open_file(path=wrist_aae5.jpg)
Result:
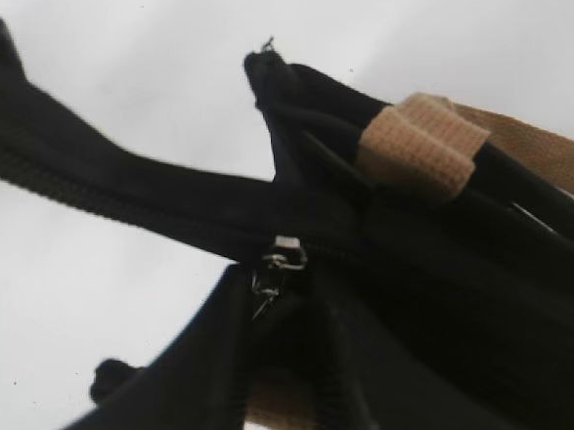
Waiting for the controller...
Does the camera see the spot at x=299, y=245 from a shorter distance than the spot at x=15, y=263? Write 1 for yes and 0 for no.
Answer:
1
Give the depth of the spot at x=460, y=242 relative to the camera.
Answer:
121 mm
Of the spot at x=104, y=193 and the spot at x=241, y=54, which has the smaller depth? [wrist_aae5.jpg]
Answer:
The spot at x=104, y=193
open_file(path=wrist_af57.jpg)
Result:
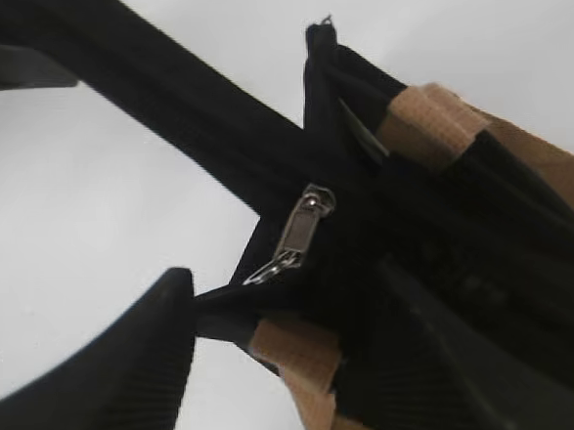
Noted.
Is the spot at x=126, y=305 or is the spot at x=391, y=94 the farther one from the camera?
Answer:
The spot at x=126, y=305
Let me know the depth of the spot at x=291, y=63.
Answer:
336 mm
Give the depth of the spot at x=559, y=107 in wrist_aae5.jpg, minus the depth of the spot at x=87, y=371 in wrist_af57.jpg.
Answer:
194 mm
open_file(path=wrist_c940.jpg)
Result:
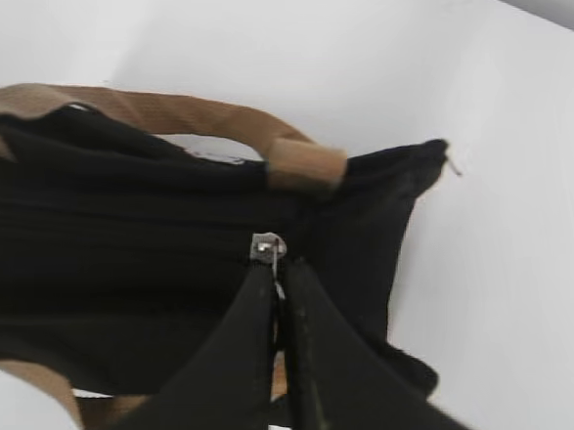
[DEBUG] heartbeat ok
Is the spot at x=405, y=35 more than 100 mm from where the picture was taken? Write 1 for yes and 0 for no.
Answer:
1
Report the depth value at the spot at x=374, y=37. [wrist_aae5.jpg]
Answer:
295 mm
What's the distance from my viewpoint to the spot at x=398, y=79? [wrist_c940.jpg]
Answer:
333 mm
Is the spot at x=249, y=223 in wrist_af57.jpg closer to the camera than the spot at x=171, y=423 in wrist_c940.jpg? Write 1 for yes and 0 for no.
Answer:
0
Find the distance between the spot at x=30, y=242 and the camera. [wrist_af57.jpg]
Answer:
351 mm
